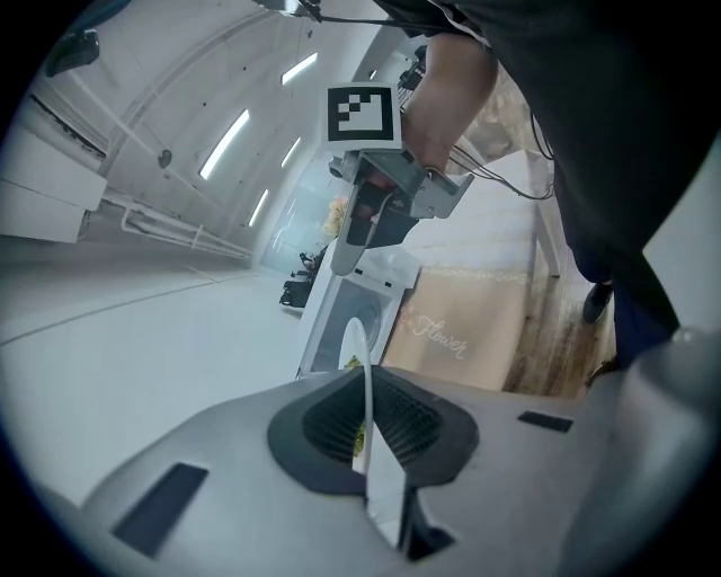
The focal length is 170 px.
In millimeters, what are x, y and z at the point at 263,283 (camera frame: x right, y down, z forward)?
(-2414, -52, 3776)

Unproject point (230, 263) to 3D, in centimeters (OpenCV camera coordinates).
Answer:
(-382.3, -64.9, 417.5)

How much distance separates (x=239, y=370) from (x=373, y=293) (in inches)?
33.63

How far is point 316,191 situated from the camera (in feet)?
16.242

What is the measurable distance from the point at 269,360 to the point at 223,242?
3.398 metres

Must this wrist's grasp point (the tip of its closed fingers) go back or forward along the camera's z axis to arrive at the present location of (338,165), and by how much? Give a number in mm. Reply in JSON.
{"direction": "forward", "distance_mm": 48}

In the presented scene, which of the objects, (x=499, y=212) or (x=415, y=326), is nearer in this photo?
(x=499, y=212)

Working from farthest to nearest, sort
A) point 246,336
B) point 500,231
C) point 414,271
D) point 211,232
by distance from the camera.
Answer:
point 211,232
point 246,336
point 414,271
point 500,231

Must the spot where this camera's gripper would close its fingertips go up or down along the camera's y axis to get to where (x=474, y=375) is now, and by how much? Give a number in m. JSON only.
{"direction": "down", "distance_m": 0.121}

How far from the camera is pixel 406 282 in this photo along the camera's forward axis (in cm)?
49.4

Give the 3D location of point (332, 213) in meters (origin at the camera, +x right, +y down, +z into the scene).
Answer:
(-0.113, -0.272, 0.609)

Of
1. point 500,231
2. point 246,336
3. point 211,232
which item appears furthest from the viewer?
point 211,232

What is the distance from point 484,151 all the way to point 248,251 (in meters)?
5.983

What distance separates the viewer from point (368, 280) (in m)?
0.483

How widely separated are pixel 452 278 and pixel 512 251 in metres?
0.156

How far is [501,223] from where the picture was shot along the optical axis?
316 millimetres

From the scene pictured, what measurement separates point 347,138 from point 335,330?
1.559ft

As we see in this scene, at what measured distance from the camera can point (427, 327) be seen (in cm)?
42.6

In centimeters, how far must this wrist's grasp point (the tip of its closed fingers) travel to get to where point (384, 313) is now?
43.2

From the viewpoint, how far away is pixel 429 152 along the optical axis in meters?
0.140

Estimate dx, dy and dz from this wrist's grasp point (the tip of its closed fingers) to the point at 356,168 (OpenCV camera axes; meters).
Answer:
(-0.013, -0.154, 0.019)

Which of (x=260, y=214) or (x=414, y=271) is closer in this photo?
(x=414, y=271)

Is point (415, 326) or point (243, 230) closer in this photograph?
point (415, 326)

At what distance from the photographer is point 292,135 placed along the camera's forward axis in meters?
4.101

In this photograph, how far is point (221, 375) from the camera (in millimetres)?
631

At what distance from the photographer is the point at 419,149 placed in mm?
137

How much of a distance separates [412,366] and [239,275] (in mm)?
4118
